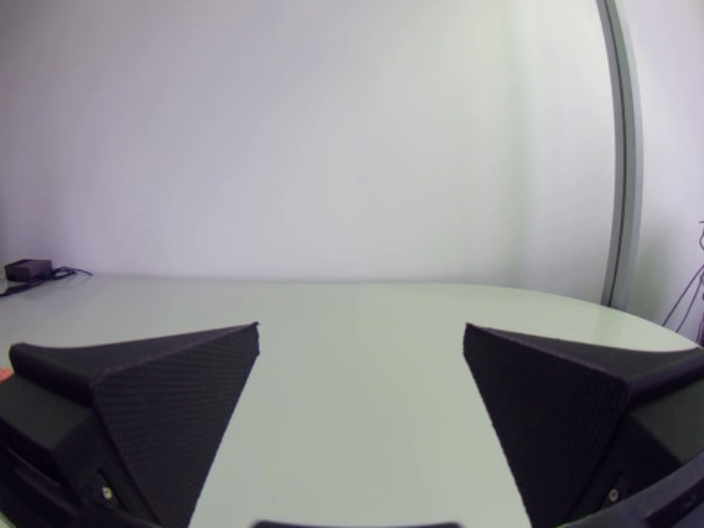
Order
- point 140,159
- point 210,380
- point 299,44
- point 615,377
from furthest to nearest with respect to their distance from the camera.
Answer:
point 140,159, point 299,44, point 210,380, point 615,377

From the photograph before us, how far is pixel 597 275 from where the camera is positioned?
2.554ft

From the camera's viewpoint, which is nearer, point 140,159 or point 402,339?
point 402,339

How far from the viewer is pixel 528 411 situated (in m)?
0.070

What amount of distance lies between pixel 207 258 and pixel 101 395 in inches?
33.28

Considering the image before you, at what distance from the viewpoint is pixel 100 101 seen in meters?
0.711

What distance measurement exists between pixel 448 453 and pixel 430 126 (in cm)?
67.1

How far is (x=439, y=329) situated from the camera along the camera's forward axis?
0.541 meters

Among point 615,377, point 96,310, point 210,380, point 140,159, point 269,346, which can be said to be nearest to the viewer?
point 615,377

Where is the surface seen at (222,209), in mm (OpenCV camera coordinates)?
(-325, -134, 783)

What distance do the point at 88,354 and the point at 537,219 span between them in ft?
2.905

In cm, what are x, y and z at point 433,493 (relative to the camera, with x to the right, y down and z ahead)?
(6.5, 19.3, 22.5)

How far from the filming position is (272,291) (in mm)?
750

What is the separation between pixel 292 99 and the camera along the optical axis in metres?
0.707

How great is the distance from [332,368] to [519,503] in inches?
11.60

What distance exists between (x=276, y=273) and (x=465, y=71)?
68.2 centimetres

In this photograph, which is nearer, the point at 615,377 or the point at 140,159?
the point at 615,377

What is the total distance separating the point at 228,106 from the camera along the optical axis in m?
0.715

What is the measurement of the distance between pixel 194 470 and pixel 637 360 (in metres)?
0.107

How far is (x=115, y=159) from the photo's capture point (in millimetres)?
758

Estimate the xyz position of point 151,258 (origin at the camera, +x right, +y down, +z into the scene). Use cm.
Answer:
(-56.9, -0.8, 82.9)

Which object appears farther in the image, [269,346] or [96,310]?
[96,310]

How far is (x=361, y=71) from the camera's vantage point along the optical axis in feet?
2.243
